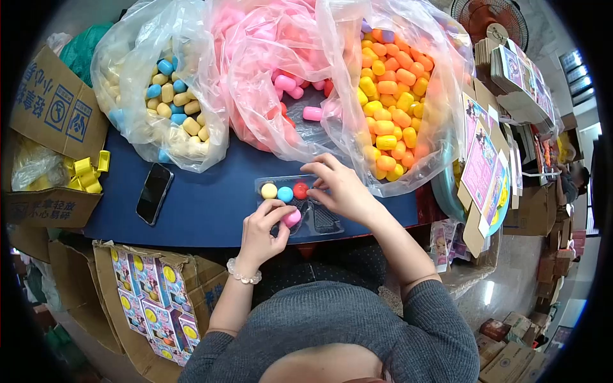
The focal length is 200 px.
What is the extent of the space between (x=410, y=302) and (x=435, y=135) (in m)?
0.307

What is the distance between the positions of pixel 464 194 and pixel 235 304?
494 mm

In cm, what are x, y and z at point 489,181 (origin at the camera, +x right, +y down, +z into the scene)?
(42.6, -0.6, 30.8)

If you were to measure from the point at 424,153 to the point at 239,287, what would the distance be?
0.467 metres

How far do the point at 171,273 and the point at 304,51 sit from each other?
65.0cm

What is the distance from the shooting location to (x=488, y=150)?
0.308 meters

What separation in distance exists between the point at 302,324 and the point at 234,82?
1.362ft

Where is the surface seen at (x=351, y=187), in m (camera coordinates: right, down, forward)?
(0.069, 0.005, 0.289)

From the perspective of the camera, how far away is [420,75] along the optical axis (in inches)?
13.48

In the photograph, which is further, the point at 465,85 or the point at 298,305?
the point at 465,85

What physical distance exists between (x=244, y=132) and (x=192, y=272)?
347mm

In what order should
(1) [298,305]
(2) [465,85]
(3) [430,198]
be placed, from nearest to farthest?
1. (1) [298,305]
2. (2) [465,85]
3. (3) [430,198]

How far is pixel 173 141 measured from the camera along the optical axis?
36.4 centimetres

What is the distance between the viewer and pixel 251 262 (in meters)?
0.326

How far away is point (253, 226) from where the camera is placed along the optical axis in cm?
32.6

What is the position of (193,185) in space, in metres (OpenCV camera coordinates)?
(-0.260, 0.002, 0.406)

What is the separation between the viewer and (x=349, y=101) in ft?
1.063

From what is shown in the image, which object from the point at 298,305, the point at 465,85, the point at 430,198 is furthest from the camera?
the point at 430,198

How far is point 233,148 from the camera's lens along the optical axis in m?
0.419

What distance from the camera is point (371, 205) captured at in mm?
291

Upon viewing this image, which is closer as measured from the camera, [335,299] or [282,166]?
[335,299]

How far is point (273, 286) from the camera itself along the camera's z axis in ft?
1.450
